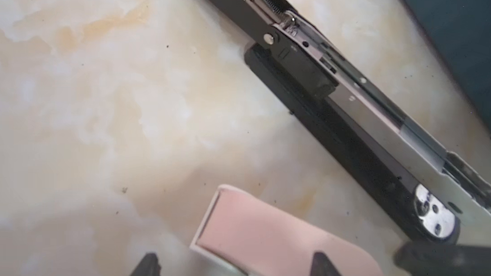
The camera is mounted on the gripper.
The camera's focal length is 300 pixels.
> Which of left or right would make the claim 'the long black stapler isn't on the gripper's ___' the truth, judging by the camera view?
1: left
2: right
1
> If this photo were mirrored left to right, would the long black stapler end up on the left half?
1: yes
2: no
1
